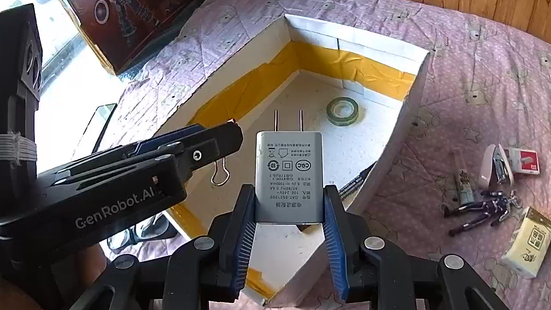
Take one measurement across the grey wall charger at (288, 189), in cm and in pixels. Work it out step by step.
Actual span ≈ 4.1 cm
Endpoints: (288, 131), (289, 223)
Span in pixels = √((289 - 288)² + (223 - 131)²) = 92 px
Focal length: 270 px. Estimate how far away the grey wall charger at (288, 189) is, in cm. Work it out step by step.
Distance from the camera = focal length · actual span / span in pixels = 270 · 4.1 / 92 = 12.0 cm
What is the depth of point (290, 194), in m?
0.111
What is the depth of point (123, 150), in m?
0.154
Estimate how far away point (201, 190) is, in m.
0.367
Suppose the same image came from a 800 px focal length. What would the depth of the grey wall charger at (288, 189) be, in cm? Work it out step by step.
Distance from the camera = focal length · actual span / span in pixels = 800 · 4.1 / 92 = 35.7 cm
